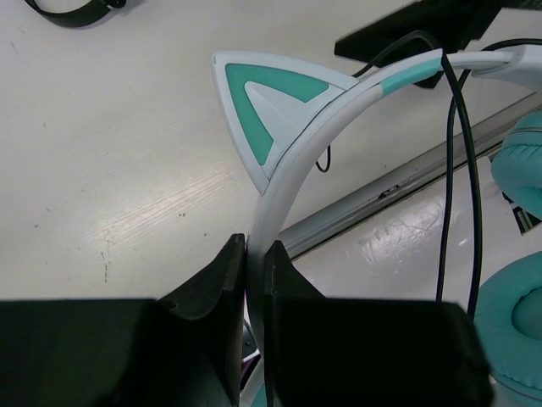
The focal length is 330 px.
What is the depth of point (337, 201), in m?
0.461
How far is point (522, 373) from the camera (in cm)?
14.4
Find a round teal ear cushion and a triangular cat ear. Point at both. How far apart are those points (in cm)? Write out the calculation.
Round teal ear cushion: pixel (514, 354), depth ≈ 14.9 cm
Triangular cat ear: pixel (272, 95), depth ≈ 12.0 cm
Difference in the image plane ≈ 15.4 cm
Depth difference = 14.9 - 12.0 = 2.9 cm
Total distance = √(difference in the image plane² + depth difference²) = √(15.4² + 2.9²) = 15.7 cm
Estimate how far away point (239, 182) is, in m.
0.449
